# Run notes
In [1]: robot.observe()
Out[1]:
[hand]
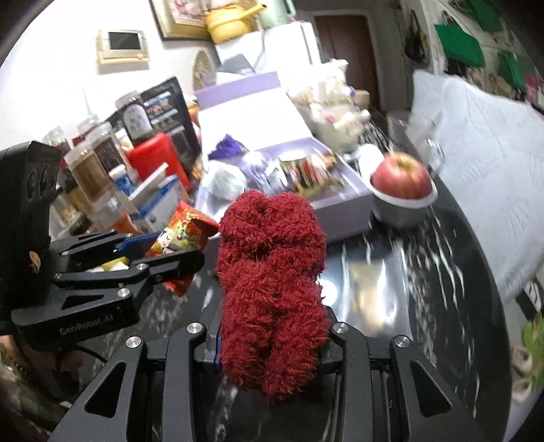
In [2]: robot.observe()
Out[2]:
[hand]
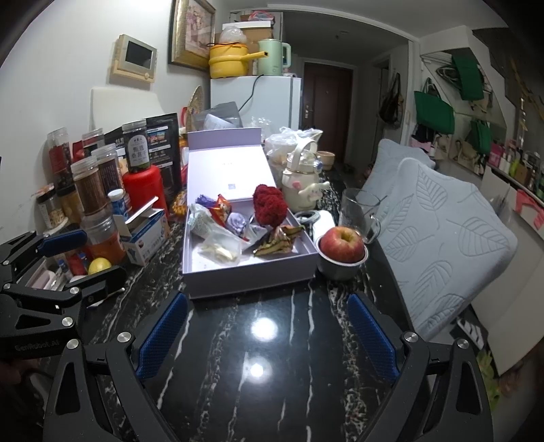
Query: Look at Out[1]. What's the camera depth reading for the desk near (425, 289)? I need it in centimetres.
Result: 17.2
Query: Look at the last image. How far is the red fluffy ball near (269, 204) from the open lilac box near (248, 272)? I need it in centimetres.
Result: 14.0
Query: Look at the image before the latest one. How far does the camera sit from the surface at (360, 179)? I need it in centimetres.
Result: 24.0
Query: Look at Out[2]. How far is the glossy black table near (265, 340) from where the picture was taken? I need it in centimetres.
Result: 26.6
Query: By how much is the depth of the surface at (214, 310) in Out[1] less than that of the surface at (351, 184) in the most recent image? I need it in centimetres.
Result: 288.1
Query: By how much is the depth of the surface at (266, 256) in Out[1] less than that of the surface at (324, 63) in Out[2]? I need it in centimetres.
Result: 266.6
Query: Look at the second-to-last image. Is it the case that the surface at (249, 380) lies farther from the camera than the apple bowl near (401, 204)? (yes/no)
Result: No
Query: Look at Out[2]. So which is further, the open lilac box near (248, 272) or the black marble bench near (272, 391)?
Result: open lilac box
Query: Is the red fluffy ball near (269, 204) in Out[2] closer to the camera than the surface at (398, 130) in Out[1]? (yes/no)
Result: No
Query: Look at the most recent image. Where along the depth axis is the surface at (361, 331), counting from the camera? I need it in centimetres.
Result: 9.5
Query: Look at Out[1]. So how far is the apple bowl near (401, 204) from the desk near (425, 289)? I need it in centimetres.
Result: 9.7
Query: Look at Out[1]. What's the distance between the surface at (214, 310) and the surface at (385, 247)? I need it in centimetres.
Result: 21.7
